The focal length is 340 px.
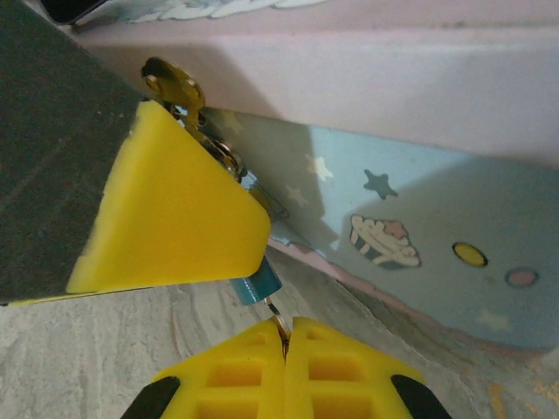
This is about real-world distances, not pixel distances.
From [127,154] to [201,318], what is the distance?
0.118 meters

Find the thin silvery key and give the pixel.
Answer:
(276,311)

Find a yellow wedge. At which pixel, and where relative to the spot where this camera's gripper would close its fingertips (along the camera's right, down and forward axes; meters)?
(175, 209), offset (-0.021, -0.035, -0.030)

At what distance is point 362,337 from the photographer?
0.125 metres

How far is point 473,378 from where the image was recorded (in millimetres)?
105

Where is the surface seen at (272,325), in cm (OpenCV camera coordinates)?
(-0.2, 3.0, 8.7)

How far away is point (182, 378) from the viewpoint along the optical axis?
0.210 ft

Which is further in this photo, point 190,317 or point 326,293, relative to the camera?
point 190,317

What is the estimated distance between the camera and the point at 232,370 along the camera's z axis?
2.85 inches

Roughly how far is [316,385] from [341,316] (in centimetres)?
7.4

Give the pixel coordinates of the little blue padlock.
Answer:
(256, 285)

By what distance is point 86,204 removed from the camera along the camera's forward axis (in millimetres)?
55

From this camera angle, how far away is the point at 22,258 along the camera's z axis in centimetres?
5.2

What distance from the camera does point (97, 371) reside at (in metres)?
0.169

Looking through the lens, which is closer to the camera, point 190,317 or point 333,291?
point 333,291

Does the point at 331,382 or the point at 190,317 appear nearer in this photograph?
the point at 331,382

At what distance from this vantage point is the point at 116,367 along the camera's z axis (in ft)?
0.542

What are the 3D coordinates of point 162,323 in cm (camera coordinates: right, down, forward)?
(-5.8, 5.6, 16.7)

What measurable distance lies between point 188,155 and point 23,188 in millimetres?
27
